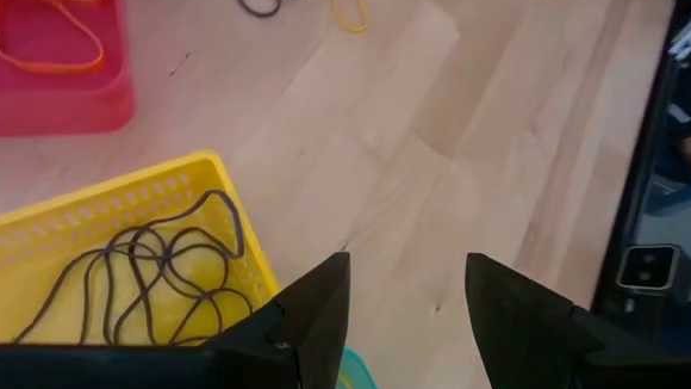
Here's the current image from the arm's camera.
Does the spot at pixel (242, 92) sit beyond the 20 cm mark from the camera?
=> Yes.
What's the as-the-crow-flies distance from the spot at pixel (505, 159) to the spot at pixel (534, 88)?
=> 9.1 cm.
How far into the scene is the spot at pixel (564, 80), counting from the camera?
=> 39.6 cm.
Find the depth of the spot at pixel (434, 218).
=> 30.8 cm.
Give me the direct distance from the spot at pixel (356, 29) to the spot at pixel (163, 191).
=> 20.7 cm.
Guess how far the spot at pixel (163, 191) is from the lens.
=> 21.5 cm.
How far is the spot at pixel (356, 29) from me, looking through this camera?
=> 32.6 cm.
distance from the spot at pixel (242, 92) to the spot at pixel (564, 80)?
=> 32.8 cm.
